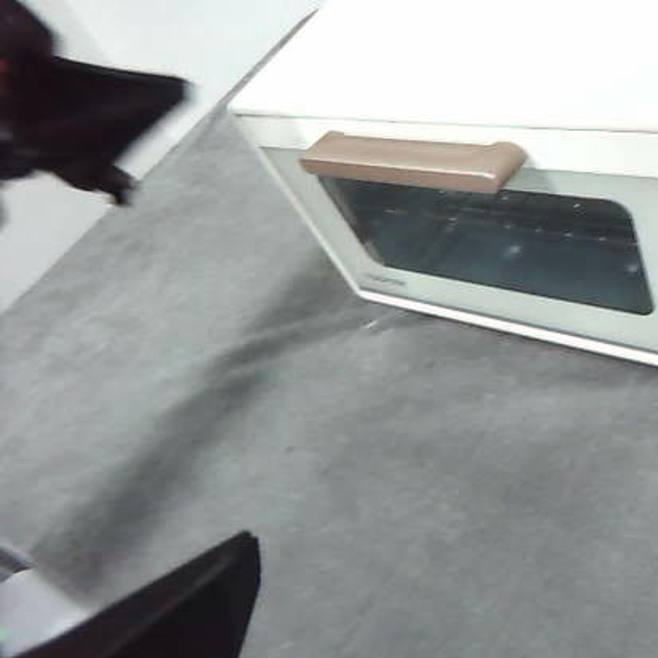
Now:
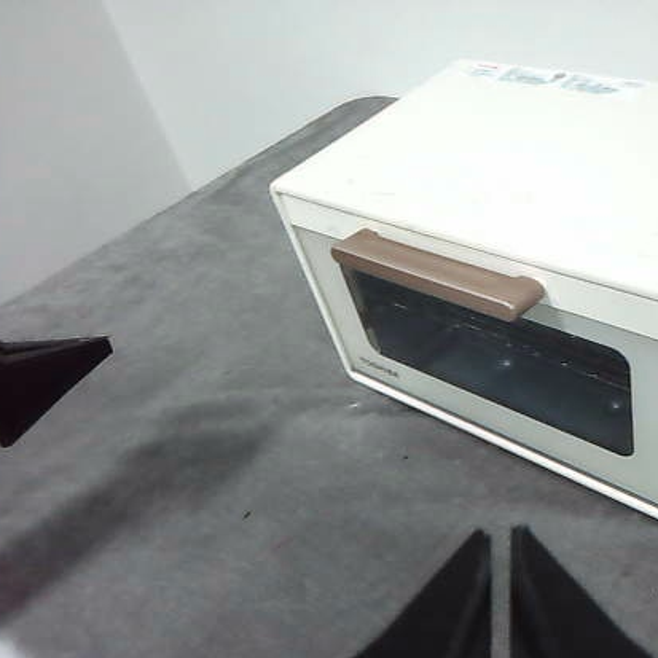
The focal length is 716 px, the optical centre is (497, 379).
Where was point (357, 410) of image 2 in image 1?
[375, 328]
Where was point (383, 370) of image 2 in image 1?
[390, 282]
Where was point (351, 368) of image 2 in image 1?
[359, 288]
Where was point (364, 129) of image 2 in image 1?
[310, 27]
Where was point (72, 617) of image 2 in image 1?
[147, 574]
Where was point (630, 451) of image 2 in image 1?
[650, 308]
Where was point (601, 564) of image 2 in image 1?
[643, 430]
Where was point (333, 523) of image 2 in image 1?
[373, 441]
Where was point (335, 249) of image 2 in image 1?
[305, 160]
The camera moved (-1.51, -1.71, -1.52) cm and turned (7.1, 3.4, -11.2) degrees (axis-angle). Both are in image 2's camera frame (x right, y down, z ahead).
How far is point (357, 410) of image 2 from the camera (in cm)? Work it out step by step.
In image 1: (375, 328)
Lens distortion: small
With the camera's turn undone = (375, 328) rotated by (-7.1, -3.4, 11.2) degrees = (335, 389)
Shift in x = 335 - 357 = -22 px
Pixels from centre = 335 - 497 = -162 px
Depth = (focal length * move right - pixels from centre * move ahead) / shift = (716 * (-1.51) - (-162) * (-1.52)) / (-22) = (-1081.16 - 246.24) / (-22) = -1327.4 / (-22) = 60.3 cm
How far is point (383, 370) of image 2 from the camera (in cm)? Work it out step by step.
In image 1: (390, 282)
Lens distortion: small
With the camera's turn undone = (390, 282) rotated by (-7.1, -3.4, 11.2) degrees = (360, 347)
Shift in x = 360 - 383 = -23 px
Pixels from centre = 360 - 497 = -137 px
Depth = (focal length * move right - pixels from centre * move ahead) / shift = (716 * (-1.51) - (-137) * (-1.52)) / (-23) = (-1081.16 - 208.24) / (-23) = -1289.4 / (-23) = 56.1 cm
